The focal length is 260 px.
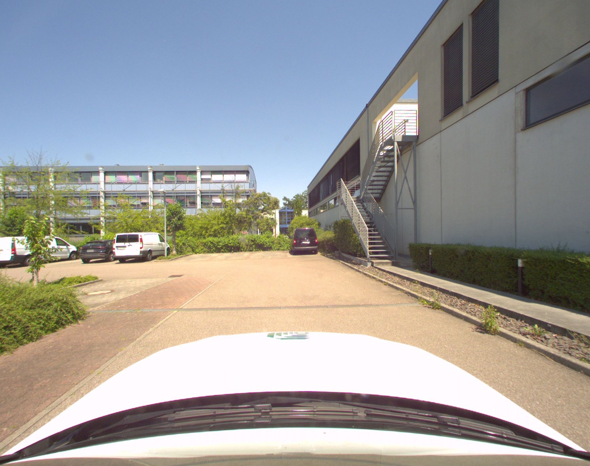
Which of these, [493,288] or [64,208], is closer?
[493,288]

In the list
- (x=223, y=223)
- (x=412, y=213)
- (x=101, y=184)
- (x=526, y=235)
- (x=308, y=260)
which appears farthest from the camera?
(x=101, y=184)

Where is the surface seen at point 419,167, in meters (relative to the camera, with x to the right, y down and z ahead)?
(5.13, -2.71, 11.02)

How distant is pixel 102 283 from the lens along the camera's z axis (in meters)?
9.31

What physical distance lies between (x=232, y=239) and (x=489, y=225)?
1747 centimetres

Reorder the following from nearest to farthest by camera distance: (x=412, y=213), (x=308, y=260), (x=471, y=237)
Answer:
(x=471, y=237) < (x=412, y=213) < (x=308, y=260)

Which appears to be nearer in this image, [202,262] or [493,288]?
[493,288]

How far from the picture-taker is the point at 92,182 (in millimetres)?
31318

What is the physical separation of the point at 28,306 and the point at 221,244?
17.2 m

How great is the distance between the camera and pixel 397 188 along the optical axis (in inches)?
431

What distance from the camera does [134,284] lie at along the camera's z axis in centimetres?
893

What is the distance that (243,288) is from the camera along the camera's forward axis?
7406 mm

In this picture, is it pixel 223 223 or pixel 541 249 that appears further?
pixel 223 223

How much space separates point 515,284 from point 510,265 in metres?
0.43

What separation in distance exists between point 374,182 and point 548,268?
1172 centimetres

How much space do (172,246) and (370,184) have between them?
13.9 m

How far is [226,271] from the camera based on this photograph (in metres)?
11.3

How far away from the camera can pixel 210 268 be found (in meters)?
12.5

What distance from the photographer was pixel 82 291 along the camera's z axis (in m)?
4.87

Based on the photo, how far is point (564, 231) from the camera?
18.6 feet

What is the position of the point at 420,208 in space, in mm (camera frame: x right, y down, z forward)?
(5164, -1012, 10973)

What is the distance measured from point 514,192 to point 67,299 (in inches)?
403

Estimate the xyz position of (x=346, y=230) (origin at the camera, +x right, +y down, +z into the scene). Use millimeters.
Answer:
(2598, -152, 13271)
